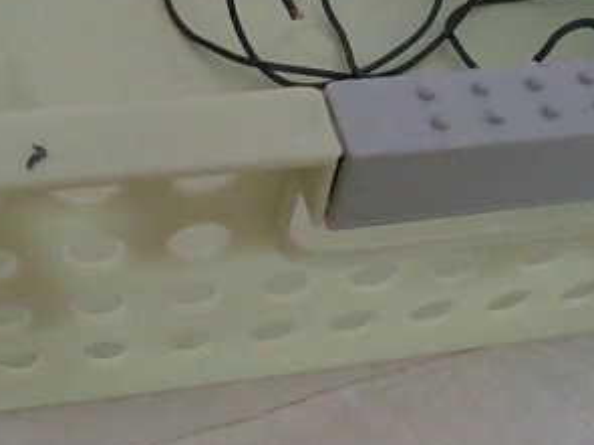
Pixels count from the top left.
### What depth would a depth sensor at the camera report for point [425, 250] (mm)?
119 mm

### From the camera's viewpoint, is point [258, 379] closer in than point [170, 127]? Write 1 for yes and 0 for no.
0

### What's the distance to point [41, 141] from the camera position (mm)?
78 mm

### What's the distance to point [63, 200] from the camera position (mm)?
87 mm

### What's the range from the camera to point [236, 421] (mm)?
150 mm

